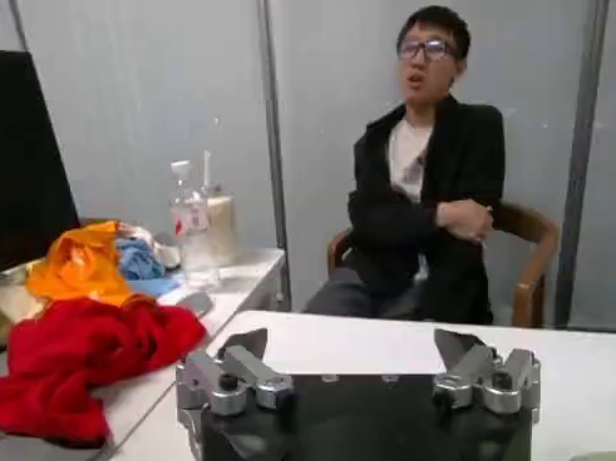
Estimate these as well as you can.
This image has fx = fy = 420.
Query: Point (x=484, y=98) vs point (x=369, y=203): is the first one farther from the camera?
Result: yep
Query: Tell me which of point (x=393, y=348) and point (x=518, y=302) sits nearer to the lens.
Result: Point (x=393, y=348) is nearer the lens.
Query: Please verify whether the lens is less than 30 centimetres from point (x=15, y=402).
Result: nope
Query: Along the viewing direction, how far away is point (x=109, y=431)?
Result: Estimated at 42.8 centimetres.
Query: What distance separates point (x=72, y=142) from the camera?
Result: Approximately 218.1 centimetres.
